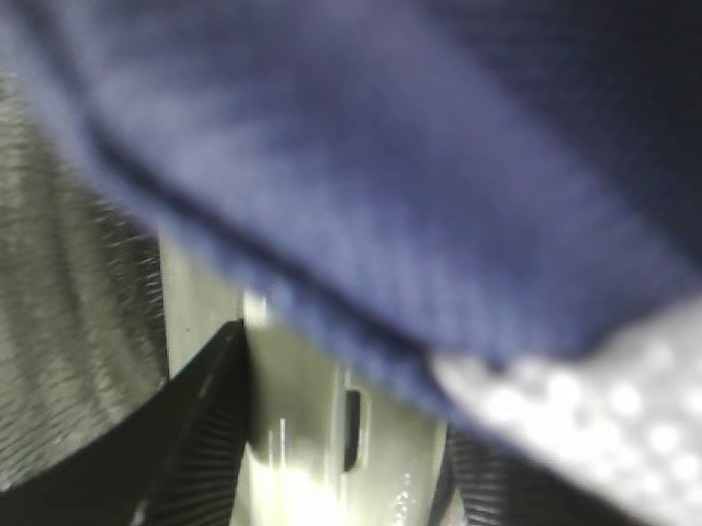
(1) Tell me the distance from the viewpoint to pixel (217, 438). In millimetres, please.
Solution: 92 millimetres
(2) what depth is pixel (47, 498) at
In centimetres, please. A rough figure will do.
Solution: 6 centimetres
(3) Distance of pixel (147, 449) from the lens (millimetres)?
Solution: 72 millimetres
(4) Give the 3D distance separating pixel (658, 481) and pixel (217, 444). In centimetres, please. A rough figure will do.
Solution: 7 centimetres
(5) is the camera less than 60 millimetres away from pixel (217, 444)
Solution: No
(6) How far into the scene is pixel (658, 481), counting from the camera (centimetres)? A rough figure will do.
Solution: 6 centimetres
